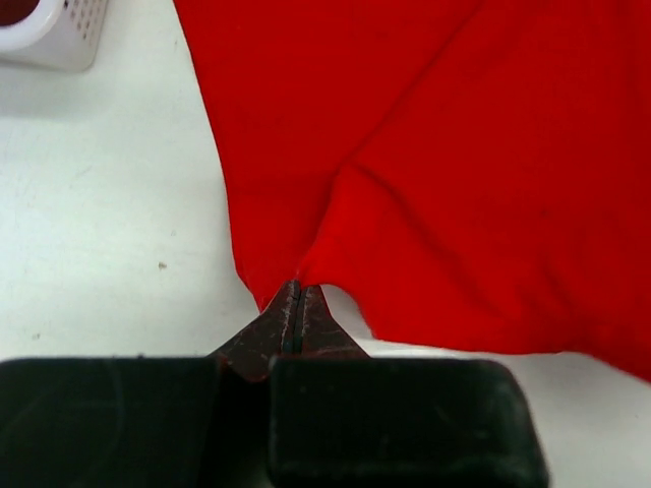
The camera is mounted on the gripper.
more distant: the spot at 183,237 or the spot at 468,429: the spot at 183,237
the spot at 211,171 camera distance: 0.349 metres
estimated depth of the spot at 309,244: 0.323 metres
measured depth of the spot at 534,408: 0.335 metres
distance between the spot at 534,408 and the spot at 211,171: 0.344 metres
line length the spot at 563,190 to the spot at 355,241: 0.189 metres
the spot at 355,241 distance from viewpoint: 0.321 metres
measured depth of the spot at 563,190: 0.343 metres
